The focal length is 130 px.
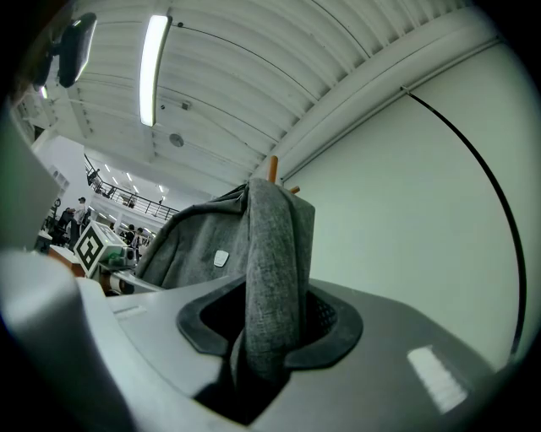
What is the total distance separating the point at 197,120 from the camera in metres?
1.285

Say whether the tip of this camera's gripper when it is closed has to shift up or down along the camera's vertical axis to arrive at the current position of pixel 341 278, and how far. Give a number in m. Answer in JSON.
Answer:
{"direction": "down", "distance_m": 0.378}

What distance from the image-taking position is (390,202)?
1.965 ft

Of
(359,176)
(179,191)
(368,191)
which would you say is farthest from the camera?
(179,191)

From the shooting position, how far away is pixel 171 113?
114.0cm

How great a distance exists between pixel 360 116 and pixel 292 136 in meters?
0.757

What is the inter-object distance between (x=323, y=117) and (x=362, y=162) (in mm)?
611

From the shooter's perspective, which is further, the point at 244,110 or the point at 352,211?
the point at 244,110

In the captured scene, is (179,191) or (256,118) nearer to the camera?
(256,118)

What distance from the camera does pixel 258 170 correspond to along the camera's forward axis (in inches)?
78.80

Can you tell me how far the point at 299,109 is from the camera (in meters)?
1.166

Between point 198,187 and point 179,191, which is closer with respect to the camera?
point 198,187

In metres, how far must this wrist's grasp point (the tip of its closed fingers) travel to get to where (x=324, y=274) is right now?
0.929

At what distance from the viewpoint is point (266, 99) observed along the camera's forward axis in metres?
1.094

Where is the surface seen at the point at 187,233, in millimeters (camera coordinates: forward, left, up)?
(179, 133, -31)

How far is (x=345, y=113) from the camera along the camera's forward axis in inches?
35.10

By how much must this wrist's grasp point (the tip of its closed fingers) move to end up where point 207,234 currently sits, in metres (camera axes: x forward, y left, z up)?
(0.069, 0.087, 0.023)

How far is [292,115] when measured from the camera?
1243 millimetres

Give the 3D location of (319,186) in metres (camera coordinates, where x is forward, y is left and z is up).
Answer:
(1.163, -0.463, 0.266)

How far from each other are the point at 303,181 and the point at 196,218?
53.91 inches

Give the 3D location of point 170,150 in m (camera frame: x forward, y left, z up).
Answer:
(1.701, 1.716, 1.076)

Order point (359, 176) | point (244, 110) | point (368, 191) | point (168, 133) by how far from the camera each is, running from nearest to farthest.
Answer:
point (368, 191) → point (359, 176) → point (244, 110) → point (168, 133)

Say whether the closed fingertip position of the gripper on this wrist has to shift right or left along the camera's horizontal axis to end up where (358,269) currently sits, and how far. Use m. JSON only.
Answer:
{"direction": "right", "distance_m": 0.540}

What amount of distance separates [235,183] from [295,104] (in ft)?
5.743

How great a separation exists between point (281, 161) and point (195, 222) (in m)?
1.560

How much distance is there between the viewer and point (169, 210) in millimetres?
6083

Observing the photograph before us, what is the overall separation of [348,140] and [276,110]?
33.31 inches
